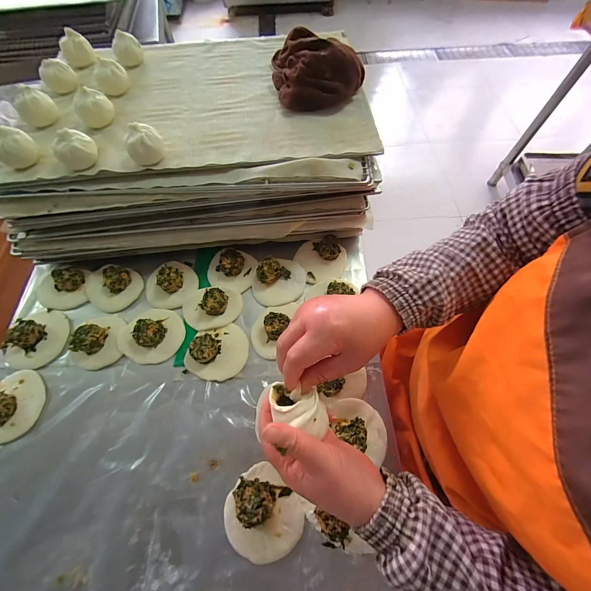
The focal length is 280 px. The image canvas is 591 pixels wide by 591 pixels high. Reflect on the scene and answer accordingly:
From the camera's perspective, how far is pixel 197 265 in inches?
20.26

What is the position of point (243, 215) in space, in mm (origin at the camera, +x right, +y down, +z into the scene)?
(-86, -132, 460)

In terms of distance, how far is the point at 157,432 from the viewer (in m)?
0.396

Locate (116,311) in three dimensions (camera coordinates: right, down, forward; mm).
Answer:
(-303, 26, 482)

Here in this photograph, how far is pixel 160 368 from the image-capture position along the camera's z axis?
434mm

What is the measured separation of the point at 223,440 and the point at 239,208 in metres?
0.344

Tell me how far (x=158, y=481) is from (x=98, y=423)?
0.414 feet

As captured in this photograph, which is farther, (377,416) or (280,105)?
(280,105)

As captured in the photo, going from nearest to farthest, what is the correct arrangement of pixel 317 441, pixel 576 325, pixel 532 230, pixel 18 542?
pixel 576 325 < pixel 317 441 < pixel 532 230 < pixel 18 542

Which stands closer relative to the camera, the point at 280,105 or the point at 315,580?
the point at 315,580

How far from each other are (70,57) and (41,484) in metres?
0.723

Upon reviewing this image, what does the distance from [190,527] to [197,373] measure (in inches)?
7.24

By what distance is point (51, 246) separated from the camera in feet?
1.540

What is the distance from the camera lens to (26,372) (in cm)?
43.6

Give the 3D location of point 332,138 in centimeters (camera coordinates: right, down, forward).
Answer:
(5.6, -24.3, 42.8)

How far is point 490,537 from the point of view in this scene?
0.721 ft

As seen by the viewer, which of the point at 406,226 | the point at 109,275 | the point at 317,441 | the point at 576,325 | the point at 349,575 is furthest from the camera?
the point at 406,226

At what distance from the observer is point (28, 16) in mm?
755

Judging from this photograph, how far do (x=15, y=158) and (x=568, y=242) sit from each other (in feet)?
2.145

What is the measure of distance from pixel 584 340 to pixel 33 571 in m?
0.587

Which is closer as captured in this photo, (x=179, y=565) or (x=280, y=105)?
(x=179, y=565)

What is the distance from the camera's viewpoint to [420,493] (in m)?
0.231

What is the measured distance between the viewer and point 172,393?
419 millimetres
